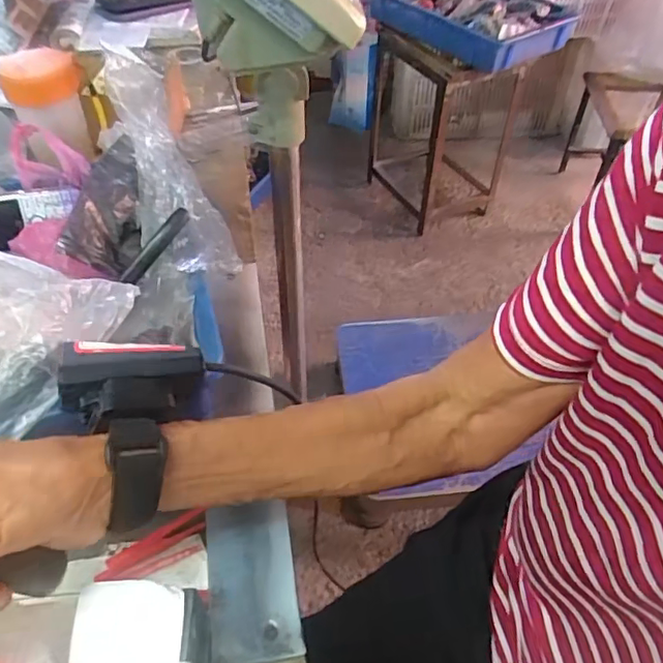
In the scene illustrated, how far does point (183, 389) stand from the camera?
0.979ft

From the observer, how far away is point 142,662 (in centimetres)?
28.8

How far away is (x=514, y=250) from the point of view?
60.16 inches

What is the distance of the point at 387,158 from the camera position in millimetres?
1753

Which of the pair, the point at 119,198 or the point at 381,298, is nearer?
the point at 119,198

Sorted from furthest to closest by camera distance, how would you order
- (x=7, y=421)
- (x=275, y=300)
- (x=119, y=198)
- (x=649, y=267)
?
(x=275, y=300), (x=119, y=198), (x=7, y=421), (x=649, y=267)

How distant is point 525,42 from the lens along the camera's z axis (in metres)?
1.227

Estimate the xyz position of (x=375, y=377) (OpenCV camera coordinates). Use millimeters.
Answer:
(86, 87, 1135)

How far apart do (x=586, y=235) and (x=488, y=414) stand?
0.112 m

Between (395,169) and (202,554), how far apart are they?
1562 millimetres

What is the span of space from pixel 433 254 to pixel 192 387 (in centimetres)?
128.9

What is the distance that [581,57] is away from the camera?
65.91 inches

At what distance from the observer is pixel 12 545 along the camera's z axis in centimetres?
23.8

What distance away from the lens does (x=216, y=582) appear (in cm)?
35.0

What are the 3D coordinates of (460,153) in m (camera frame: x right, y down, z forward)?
(0.433, -0.597, 1.963)

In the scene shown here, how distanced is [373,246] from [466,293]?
0.942 ft

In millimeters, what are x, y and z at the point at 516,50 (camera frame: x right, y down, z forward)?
(387, -589, 1224)

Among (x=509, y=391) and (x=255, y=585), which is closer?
(x=509, y=391)

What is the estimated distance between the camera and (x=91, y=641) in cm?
29.3

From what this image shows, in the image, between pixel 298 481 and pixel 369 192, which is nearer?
pixel 298 481

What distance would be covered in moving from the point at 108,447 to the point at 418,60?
51.87 inches

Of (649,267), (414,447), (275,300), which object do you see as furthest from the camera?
(275,300)

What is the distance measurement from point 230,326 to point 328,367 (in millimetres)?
807
